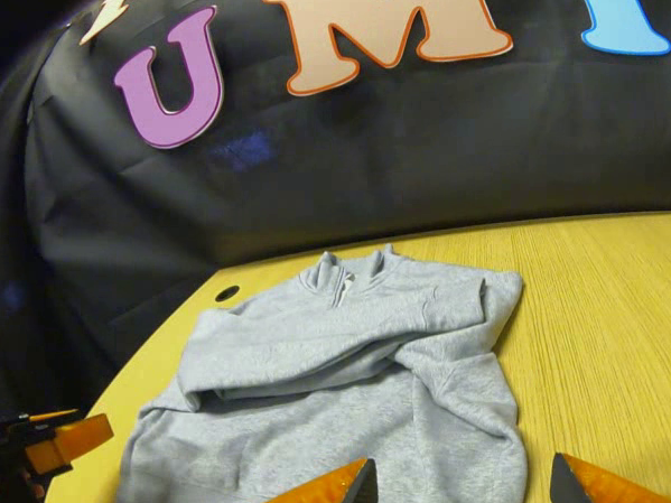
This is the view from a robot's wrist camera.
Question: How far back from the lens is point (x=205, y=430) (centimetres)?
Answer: Maybe 34.1 cm.

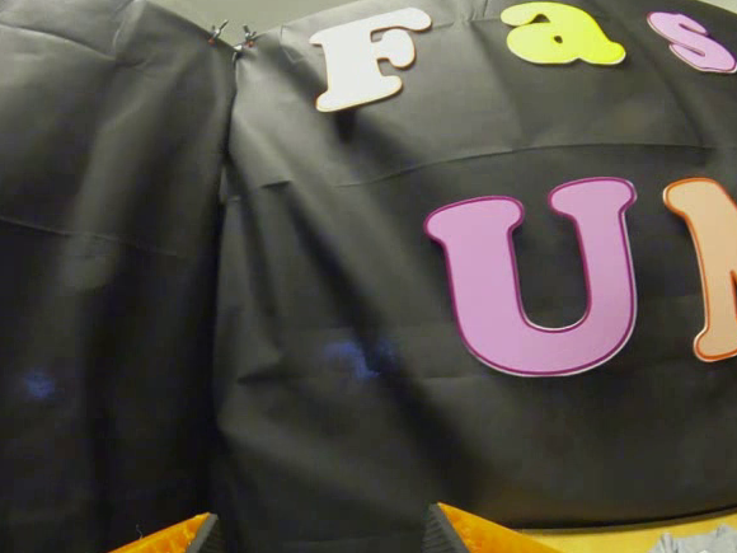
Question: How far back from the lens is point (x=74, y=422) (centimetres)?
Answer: Maybe 34.2 cm.

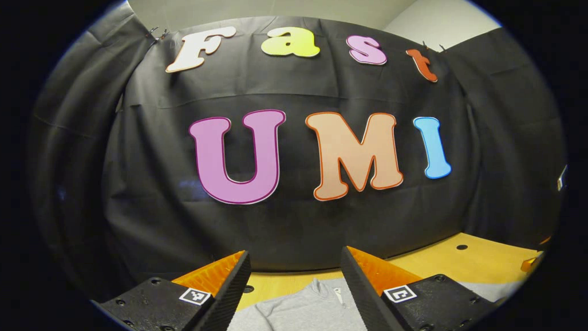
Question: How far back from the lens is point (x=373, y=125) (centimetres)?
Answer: Maybe 58.1 cm.

